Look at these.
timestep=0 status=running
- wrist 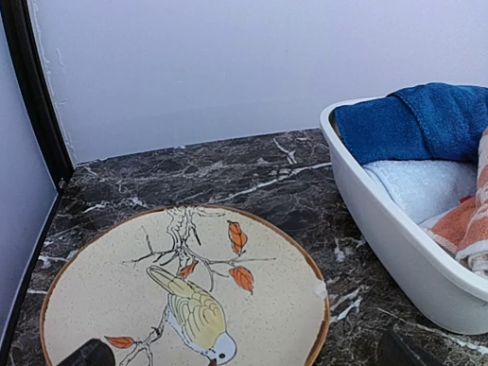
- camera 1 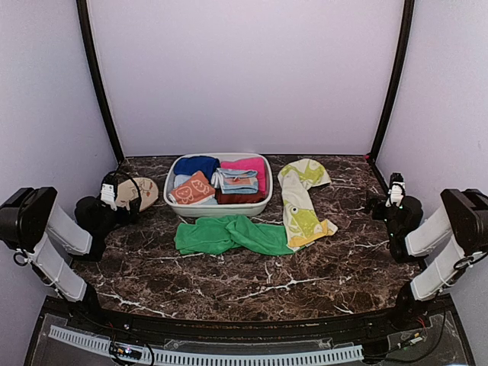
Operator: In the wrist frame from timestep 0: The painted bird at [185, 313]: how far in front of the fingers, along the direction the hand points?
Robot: 95 mm in the pointing direction.
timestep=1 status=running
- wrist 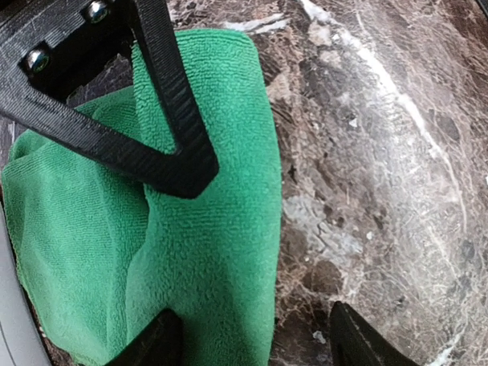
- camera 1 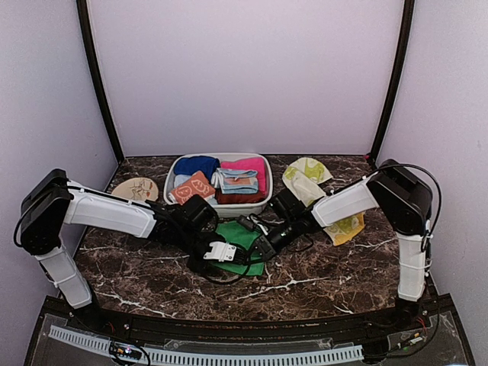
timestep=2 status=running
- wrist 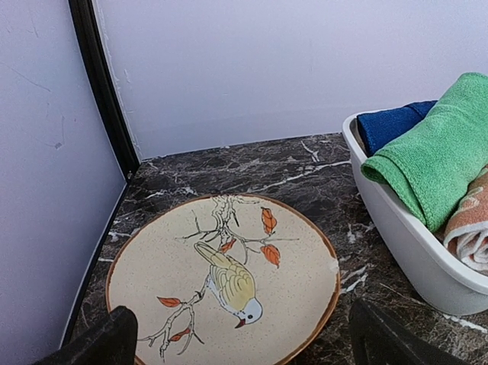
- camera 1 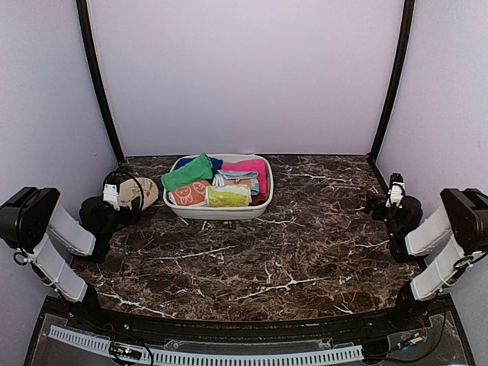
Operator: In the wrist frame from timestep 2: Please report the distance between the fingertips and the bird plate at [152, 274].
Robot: Looks like 161 mm.
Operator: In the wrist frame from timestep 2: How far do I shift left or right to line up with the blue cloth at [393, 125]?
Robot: Best guess: 155 mm to the right.
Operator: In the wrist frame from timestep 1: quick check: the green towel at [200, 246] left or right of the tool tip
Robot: Looks like left.
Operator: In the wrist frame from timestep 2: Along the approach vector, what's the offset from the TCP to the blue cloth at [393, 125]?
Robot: 173 mm from the fingertips.
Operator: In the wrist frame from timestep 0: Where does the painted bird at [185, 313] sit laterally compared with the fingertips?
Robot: Close to 40 mm to the left.
